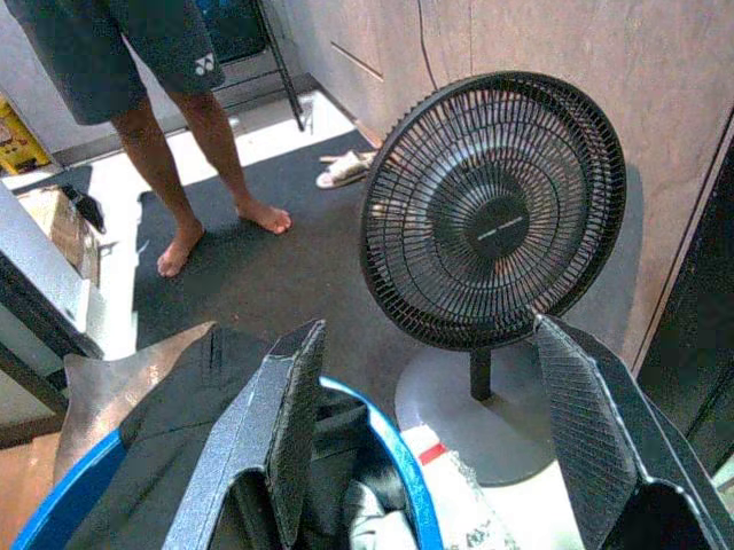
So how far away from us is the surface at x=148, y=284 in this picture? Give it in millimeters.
1253 mm
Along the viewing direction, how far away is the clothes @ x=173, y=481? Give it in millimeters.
282 mm
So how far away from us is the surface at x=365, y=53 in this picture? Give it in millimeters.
1322 mm
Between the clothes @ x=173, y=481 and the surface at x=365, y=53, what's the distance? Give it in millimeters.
1293 mm
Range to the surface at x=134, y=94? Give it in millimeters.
1060 mm
